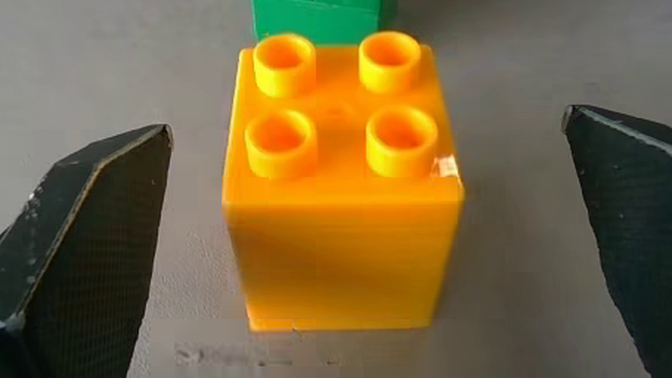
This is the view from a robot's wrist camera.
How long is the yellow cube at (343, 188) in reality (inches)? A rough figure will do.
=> Roughly 2 inches.
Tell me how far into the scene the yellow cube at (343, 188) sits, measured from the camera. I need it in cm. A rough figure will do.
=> Roughly 8 centimetres.
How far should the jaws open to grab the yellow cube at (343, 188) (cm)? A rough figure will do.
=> Roughly 3 centimetres.
